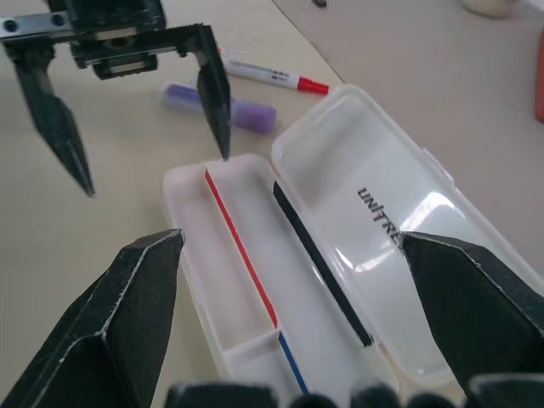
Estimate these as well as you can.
What's the depth to the slim red marker at column 272, row 74? 353 mm
Estimate the true distance between the slim red marker at column 272, row 74 and the surface at column 295, row 336. 262 mm
How far does the case at column 340, row 254 lie from the point of view of this shot? 232 mm
Which is at a greater distance from the camera, the surface at column 212, row 246 or the surface at column 150, row 291? the surface at column 212, row 246
If I drew a straight line from the case at column 340, row 254 to the surface at column 313, row 304, how long would it be? 39 mm
Say whether the surface at column 295, row 336 sits closer to the lens than the surface at column 108, row 274 does. True or false? false
Can you tell how far the surface at column 313, row 304 is from the camera? 219 mm
What is the depth value of the surface at column 269, row 249? 240 mm
